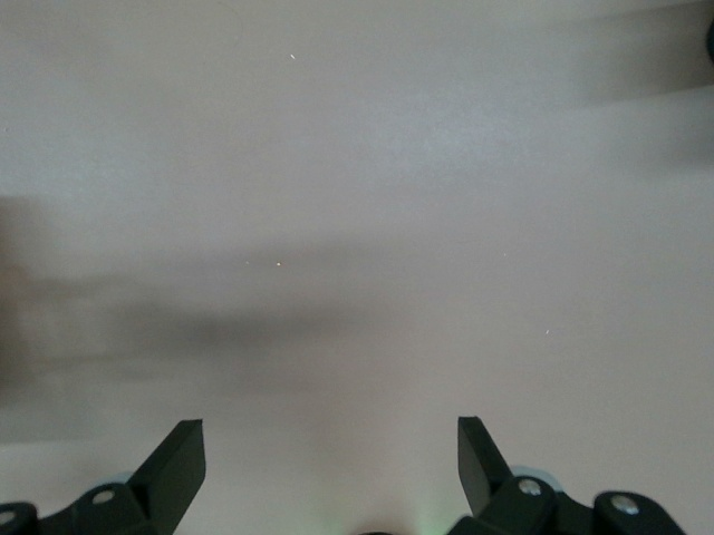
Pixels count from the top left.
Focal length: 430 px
The range from the camera to point (75, 505) is 0.10 meters.
The range from the camera to point (2, 260) is 0.64 meters.
The range from the camera to point (90, 317) is 0.65 meters.
The range from the camera to point (186, 396) is 0.67 meters.
The range from the camera to point (443, 255) is 0.60 meters.
